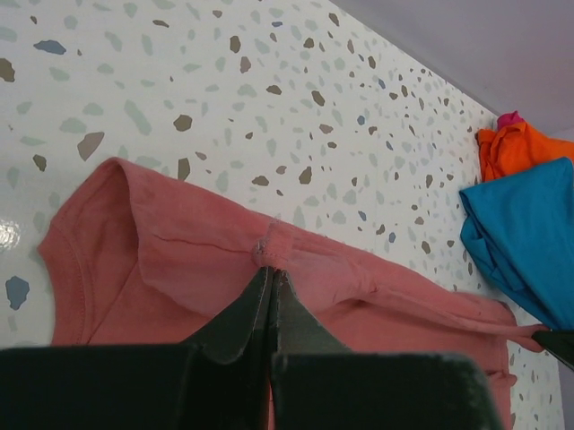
Between the point at (x=291, y=303) and the point at (x=21, y=107), the one more in the foreground is the point at (x=291, y=303).
The camera sees the point at (x=50, y=290) at a depth of 24.1cm.
Going straight from the point at (x=486, y=45) to the point at (x=50, y=290) covers 65.5cm.
The straight-line distance between the point at (x=21, y=107) and the point at (x=291, y=303) is 26.5cm.
